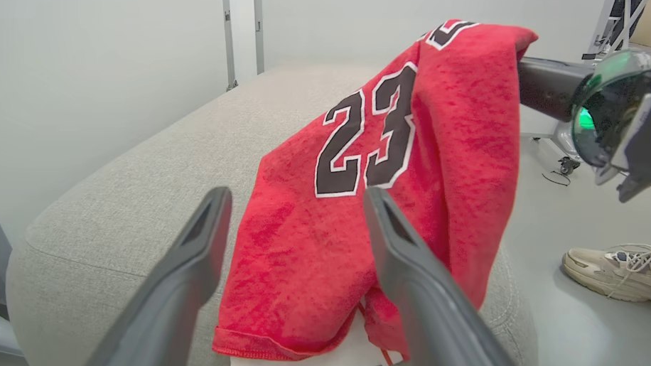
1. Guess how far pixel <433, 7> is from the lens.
approximately 1188 millimetres
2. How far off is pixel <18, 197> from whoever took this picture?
approximately 581 millimetres
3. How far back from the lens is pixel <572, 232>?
approximately 955 millimetres
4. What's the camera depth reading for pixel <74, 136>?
approximately 686 millimetres
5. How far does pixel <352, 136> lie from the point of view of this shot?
approximately 250 millimetres
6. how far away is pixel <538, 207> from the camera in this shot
approximately 1061 millimetres
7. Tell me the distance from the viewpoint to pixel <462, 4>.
approximately 1171 millimetres
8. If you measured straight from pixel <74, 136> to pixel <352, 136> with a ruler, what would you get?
approximately 696 millimetres
